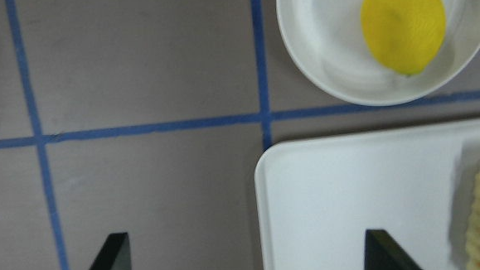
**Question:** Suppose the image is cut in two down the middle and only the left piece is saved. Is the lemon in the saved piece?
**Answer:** no

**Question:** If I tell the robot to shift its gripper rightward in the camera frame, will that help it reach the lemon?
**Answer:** yes

